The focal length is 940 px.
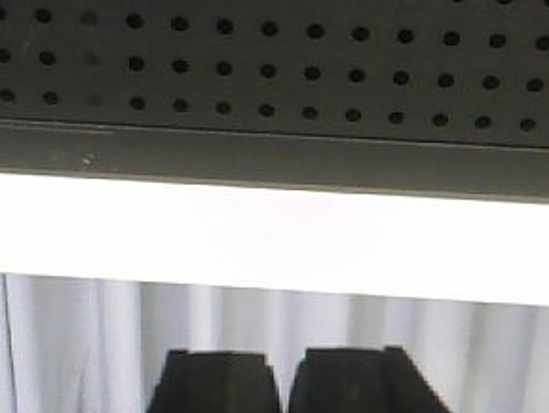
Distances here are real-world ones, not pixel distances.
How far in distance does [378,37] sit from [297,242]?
83 millimetres

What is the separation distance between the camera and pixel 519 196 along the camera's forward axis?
0.360m

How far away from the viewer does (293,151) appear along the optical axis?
35.3 centimetres

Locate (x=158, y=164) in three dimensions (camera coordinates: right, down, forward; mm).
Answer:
(-44, -16, 358)

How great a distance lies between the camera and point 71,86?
34.3 centimetres

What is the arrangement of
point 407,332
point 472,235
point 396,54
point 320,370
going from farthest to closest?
point 407,332, point 472,235, point 396,54, point 320,370

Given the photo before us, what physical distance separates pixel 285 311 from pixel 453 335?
0.221m

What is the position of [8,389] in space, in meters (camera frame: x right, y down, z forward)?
(-0.362, 0.248, 1.304)

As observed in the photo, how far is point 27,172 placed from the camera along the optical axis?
1.192 ft

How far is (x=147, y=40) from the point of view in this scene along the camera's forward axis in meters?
0.332

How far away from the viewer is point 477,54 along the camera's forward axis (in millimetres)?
330

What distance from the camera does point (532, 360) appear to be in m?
1.260

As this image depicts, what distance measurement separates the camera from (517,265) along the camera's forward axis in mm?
350

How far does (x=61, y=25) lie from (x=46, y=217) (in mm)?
74

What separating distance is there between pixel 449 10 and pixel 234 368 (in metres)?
0.240

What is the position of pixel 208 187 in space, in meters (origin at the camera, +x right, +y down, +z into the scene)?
(-0.026, -0.007, 0.363)

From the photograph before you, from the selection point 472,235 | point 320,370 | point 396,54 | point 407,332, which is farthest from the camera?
point 407,332

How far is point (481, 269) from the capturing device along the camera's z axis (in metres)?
0.351

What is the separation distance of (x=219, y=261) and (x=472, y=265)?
94 millimetres

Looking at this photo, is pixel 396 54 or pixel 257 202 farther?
pixel 257 202

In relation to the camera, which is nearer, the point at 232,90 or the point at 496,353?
the point at 232,90

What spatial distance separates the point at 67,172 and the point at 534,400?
104.8 centimetres

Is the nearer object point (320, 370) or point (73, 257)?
point (320, 370)
